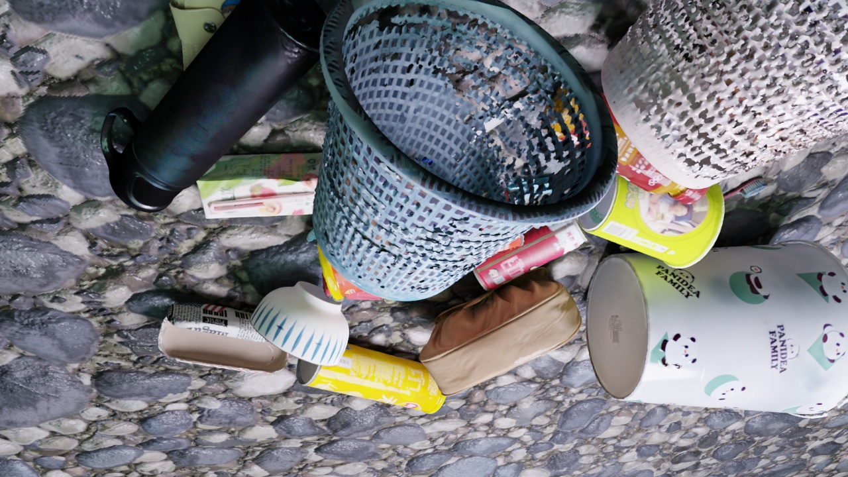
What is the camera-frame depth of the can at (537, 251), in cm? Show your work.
Edge pixels: (476, 278), (579, 226)
True size across the view: about 13.7 cm
Apparent size = sqrt((579 - 476)^2 + (278 - 226)^2) = 115 px
Focal length: about 610 px
Distance = focal length * true size / apparent size = 610 * 13.7 / 115 = 72.7 cm
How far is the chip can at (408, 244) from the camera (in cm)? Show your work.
Edge pixels: (314, 199), (531, 226)
True size across the view: about 24.0 cm
Apparent size = sqrt((531 - 314)^2 + (226 - 199)^2) = 219 px
Distance = focal length * true size / apparent size = 610 * 24.0 / 219 = 66.8 cm
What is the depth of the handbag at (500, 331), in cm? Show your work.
Edge pixels: (425, 365), (572, 296)
True size across the view: about 20.7 cm
Apparent size = sqrt((572 - 425)^2 + (365 - 296)^2) = 162 px
Distance = focal length * true size / apparent size = 610 * 20.7 / 162 = 77.9 cm
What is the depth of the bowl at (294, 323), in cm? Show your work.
Edge pixels: (261, 300), (344, 352)
True size across the view: about 11.6 cm
Apparent size = sqrt((344 - 261)^2 + (352 - 300)^2) = 98 px
Distance = focal length * true size / apparent size = 610 * 11.6 / 98 = 72.2 cm
